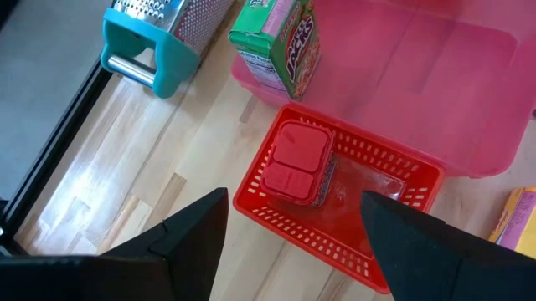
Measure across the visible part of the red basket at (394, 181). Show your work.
Physical span ~ 11.4 cm
Edge pixels: (307, 252), (369, 134)
Span in pixels = sqrt((369 - 307)**2 + (252 - 134)**2) = 133 px
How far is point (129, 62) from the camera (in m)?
0.345
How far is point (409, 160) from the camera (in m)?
0.227
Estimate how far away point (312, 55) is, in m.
0.301
